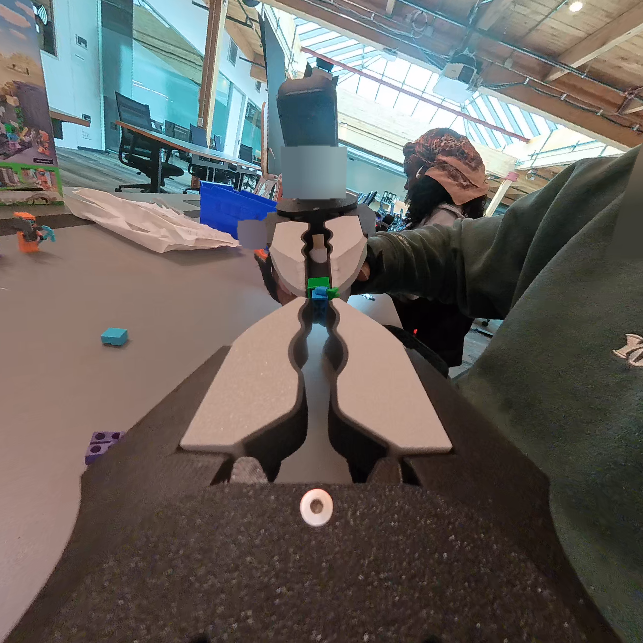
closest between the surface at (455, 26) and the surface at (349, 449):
the surface at (349, 449)
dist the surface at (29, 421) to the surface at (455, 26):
5439 millimeters
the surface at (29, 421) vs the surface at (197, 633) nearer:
the surface at (197, 633)
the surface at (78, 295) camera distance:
283 millimeters
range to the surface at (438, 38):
3615 millimeters
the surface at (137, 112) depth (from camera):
3040 millimeters
